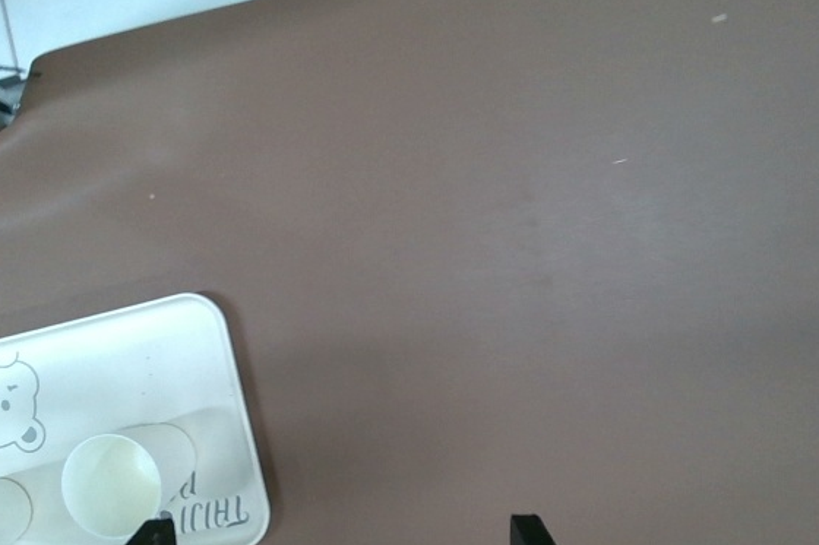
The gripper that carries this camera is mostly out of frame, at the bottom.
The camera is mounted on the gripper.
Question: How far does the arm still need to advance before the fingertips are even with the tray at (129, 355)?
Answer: ~321 millimeters

